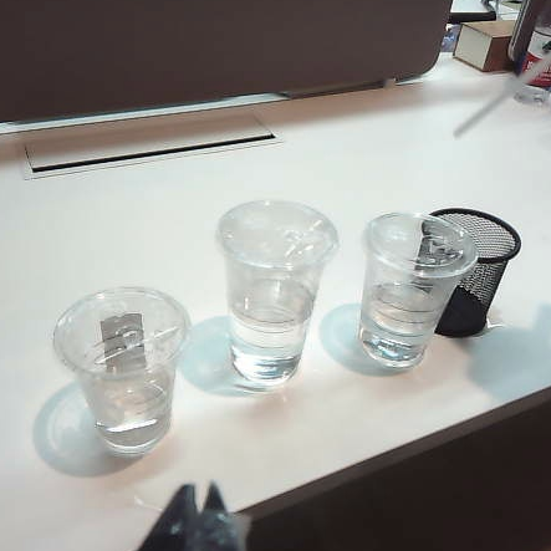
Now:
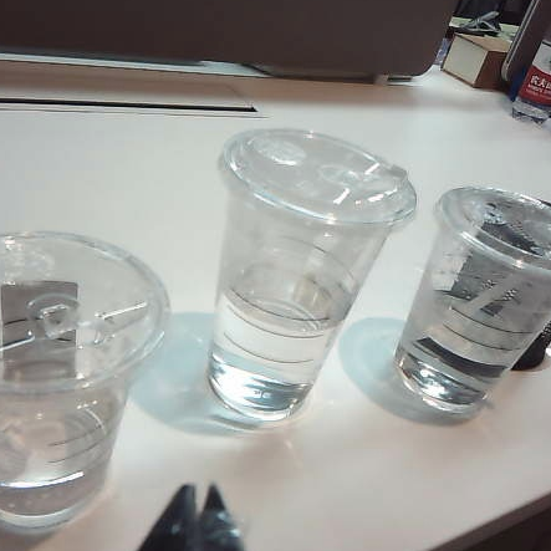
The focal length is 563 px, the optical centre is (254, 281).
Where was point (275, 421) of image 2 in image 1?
[276, 385]
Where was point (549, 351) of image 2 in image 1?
[491, 320]
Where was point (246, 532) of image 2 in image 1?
[254, 451]
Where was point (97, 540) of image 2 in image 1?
[167, 458]
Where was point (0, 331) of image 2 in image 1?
[103, 346]
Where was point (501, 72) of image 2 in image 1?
[508, 54]
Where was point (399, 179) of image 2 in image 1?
[327, 230]
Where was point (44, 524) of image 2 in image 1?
[137, 451]
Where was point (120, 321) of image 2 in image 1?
[164, 337]
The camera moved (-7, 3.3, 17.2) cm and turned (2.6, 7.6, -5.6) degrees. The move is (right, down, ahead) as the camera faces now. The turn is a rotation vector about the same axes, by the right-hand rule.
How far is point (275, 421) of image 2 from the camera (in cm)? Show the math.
Match in image 1: (276, 385)
Lens distortion: small
With the camera's turn undone = (276, 385) rotated by (-2.6, -7.6, 5.6) degrees = (189, 410)
Disparity in x = 189 − 275 = -86 px
Pixels from centre = 189 − 254 = -65 px
Depth = (focal length × move right − pixels from centre × move ahead) ÷ disparity = (563 × (-7) − (-65) × 17.2) ÷ (-86) = (-3941 − (-1118)) ÷ (-86) = -2823 ÷ (-86) = 32.8 cm
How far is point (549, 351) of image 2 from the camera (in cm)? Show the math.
Match in image 1: (491, 320)
Lens distortion: small
With the camera's turn undone = (491, 320) rotated by (-2.6, -7.6, 5.6) degrees = (402, 362)
Disparity in x = 402 − 549 = -147 px
Pixels from centre = 402 − 254 = 148 px
Depth = (focal length × move right − pixels from centre × move ahead) ÷ disparity = (563 × (-7) − 148 × 17.2) ÷ (-147) = (-3941 − 2545.6) ÷ (-147) = -6486.6 ÷ (-147) = 44.1 cm
